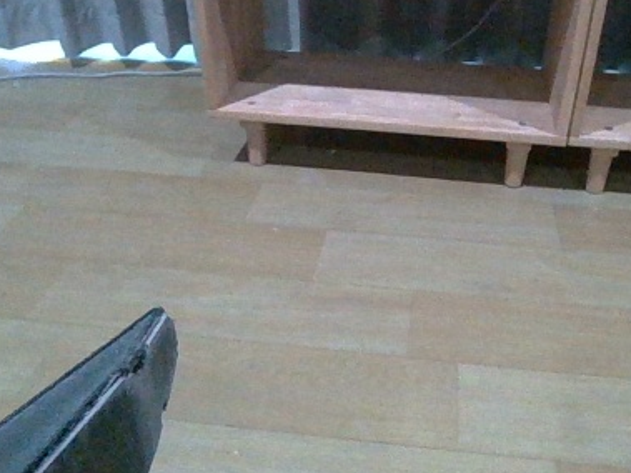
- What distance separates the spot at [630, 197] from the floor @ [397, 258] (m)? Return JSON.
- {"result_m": 0.438}
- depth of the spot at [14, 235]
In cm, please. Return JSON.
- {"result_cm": 108.3}
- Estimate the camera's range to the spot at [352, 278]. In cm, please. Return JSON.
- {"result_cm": 96.4}
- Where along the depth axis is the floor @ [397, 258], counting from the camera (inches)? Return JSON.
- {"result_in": 39.2}
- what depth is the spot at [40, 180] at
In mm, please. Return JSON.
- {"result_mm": 1208}
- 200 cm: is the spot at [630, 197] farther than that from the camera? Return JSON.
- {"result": false}
